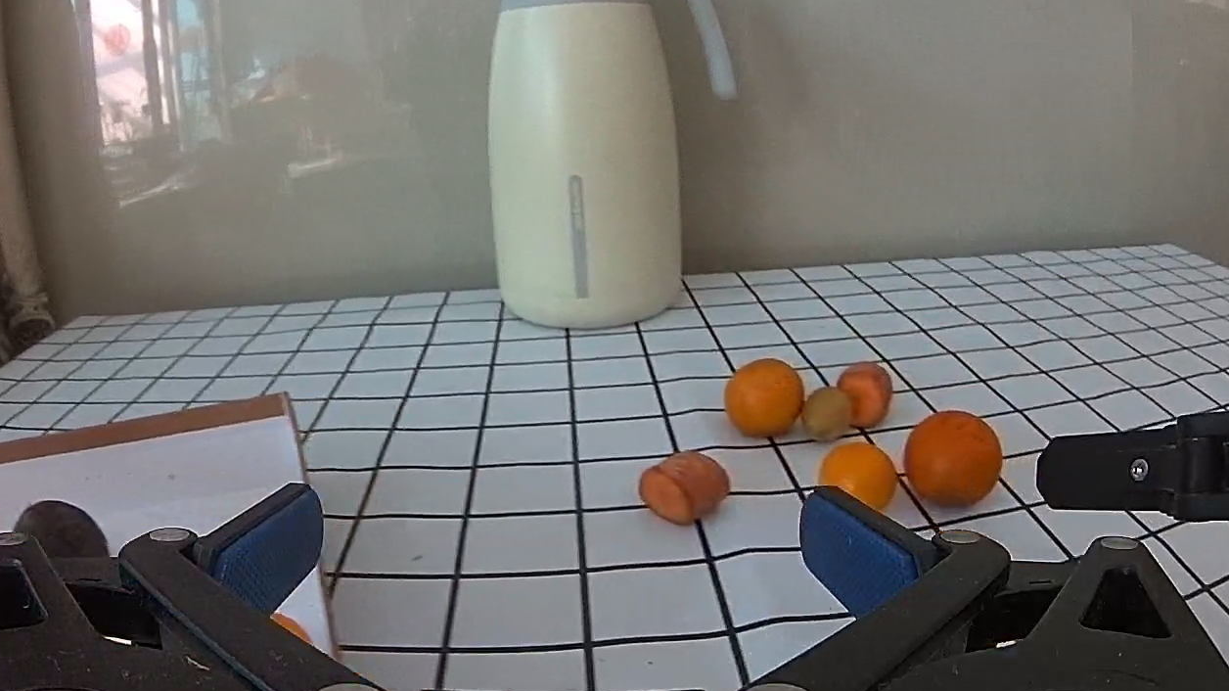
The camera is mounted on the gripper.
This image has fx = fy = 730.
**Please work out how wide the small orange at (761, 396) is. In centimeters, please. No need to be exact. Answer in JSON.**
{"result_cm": 4}

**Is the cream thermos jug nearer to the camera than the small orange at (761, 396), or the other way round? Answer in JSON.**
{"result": "small orange"}

